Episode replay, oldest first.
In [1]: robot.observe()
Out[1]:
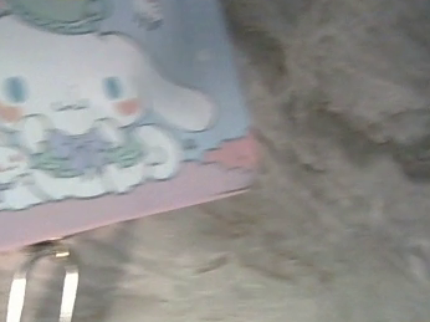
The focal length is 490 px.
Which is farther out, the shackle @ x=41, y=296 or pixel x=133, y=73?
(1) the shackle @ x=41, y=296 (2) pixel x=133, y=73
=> 1
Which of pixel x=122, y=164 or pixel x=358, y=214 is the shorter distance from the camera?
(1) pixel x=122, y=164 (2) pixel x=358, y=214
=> 1
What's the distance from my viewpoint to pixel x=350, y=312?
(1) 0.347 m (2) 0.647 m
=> 1
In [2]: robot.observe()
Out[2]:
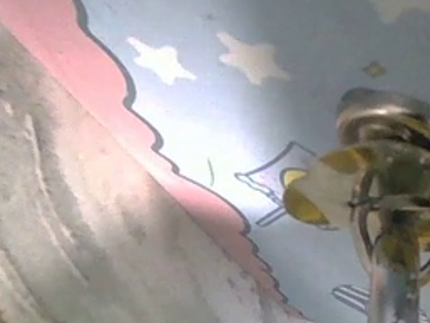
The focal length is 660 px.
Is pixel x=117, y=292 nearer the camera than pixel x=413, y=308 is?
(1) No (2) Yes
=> 1
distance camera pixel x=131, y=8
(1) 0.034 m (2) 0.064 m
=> 2
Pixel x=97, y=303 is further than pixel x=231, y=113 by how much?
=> 0.023 m
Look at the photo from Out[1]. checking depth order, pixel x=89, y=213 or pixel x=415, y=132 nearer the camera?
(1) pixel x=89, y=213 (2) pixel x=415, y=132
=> 1
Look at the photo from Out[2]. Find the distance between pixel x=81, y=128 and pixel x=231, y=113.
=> 0.023 m
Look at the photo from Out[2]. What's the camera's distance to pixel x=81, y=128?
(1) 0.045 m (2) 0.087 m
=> 2
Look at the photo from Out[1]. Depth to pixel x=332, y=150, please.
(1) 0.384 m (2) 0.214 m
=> 1
